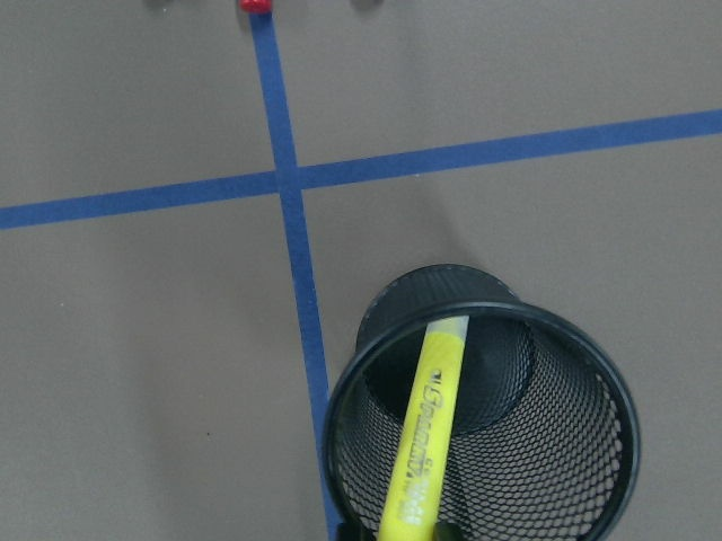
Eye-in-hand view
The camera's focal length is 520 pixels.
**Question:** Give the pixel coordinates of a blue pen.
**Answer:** I can't spot any blue pen.

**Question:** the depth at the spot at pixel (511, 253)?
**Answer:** Looks like 234 millimetres.

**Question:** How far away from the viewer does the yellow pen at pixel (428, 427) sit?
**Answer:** Maybe 169 millimetres.

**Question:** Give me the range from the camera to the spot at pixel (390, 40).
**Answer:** Looks like 223 millimetres.

